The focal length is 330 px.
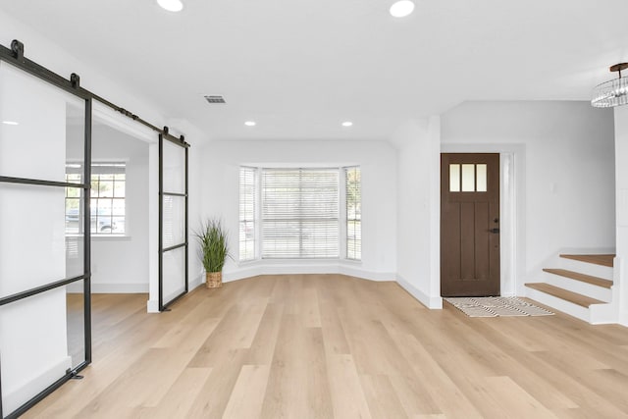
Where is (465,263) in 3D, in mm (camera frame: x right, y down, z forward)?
(2233, 795, 4914)

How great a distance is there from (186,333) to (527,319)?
3.74 meters

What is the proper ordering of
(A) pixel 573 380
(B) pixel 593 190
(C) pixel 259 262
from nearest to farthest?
(A) pixel 573 380, (B) pixel 593 190, (C) pixel 259 262

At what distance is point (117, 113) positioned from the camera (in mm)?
3223

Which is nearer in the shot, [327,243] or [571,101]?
[571,101]

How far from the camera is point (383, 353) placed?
2871mm

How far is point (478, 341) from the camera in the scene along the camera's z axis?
314cm

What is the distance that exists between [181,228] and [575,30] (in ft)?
15.4

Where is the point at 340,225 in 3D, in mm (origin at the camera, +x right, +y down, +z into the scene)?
(522, 304, 6457)

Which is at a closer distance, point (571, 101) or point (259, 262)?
point (571, 101)

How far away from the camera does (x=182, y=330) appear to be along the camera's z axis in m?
3.46

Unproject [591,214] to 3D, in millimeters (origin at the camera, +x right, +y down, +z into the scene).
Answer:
(3934, 70, 4734)

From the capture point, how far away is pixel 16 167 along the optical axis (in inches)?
81.5

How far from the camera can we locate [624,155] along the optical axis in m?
3.59

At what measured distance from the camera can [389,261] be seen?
5848mm

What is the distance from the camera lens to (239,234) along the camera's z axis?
6066mm

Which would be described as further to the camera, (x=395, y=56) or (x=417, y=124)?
(x=417, y=124)

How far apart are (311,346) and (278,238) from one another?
3.67 meters

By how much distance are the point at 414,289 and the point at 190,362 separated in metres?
3.20

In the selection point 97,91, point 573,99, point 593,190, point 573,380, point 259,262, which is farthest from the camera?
point 259,262

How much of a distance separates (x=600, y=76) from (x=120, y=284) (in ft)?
20.7

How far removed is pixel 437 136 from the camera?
14.0 feet

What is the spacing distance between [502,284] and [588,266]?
1.05 m
